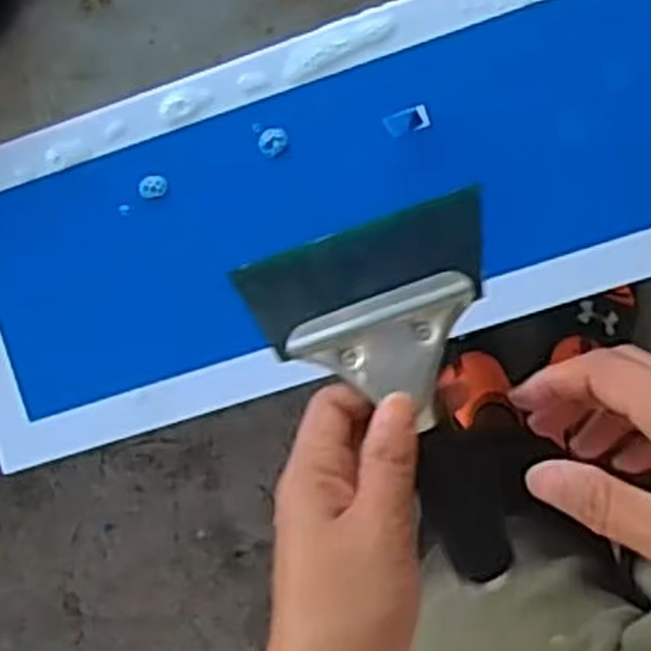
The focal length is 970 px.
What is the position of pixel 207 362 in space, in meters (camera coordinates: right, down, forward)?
(-0.076, 0.021, 0.623)

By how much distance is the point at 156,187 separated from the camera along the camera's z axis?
23.29 inches

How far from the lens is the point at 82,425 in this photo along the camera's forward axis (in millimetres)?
629

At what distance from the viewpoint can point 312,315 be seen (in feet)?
1.494

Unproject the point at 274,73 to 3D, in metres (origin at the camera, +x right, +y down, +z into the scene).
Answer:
(-0.031, -0.154, 0.573)

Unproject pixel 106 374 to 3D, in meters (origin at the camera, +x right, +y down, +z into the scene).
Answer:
(-0.140, 0.029, 0.620)

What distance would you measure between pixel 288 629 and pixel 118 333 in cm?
27.3

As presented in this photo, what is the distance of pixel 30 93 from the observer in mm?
602

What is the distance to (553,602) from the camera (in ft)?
1.949

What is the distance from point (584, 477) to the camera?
41.1cm

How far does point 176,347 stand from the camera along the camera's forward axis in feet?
2.028

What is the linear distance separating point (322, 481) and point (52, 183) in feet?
0.951

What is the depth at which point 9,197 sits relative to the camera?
0.606m

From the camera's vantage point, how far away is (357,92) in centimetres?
57.4
